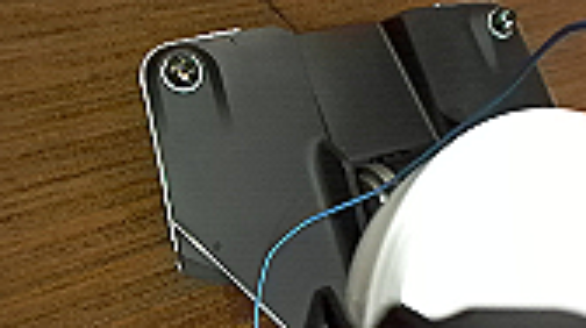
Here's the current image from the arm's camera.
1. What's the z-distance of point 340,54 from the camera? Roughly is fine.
0.53 meters.
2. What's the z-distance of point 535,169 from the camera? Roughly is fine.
0.14 meters.
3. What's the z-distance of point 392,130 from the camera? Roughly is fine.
0.50 meters.
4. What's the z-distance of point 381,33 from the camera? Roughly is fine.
0.56 meters.
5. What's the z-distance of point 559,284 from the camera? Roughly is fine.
0.14 meters.
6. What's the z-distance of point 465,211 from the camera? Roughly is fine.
0.13 meters.
